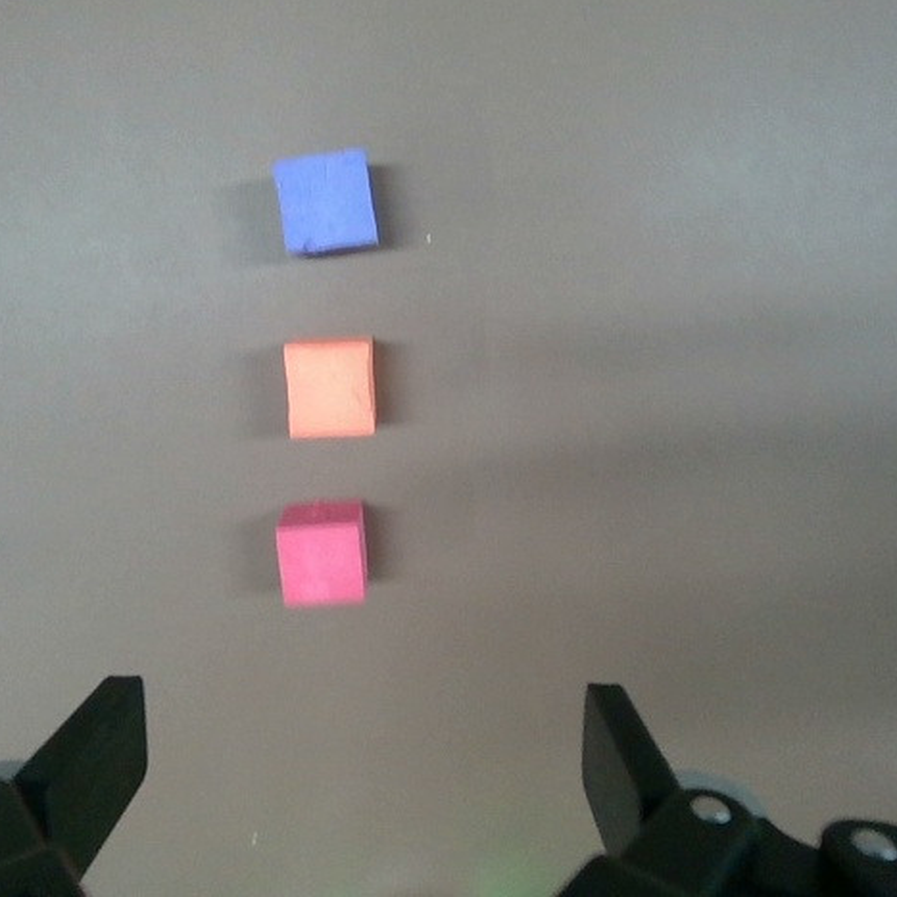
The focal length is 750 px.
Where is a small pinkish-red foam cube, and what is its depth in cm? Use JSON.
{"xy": [319, 536], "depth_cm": 53.5}
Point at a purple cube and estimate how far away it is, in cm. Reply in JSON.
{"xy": [323, 187], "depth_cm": 48.6}
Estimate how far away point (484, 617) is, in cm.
61.3
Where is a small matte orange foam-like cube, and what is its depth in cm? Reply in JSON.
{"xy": [333, 402], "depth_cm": 51.4}
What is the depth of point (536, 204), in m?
0.548
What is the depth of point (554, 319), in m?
0.566
